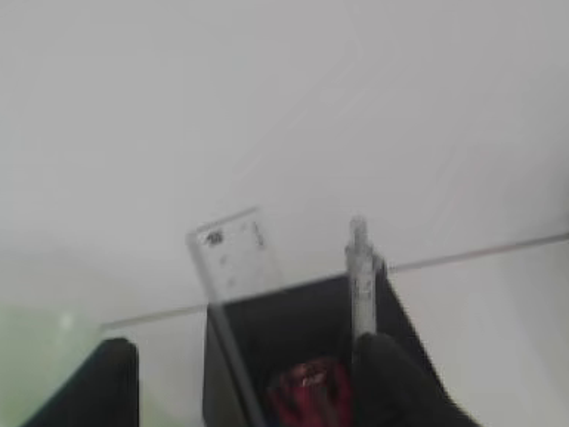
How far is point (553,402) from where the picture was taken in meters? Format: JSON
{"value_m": 0.375}
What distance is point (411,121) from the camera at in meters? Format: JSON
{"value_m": 0.481}
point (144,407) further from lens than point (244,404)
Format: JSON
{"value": true}
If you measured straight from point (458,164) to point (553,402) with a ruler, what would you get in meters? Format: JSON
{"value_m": 0.154}
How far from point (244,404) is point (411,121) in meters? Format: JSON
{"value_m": 0.278}
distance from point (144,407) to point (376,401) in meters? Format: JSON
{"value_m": 0.214}
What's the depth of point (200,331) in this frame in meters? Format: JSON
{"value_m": 0.375}
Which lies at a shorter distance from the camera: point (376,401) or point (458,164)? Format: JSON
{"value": "point (376,401)"}
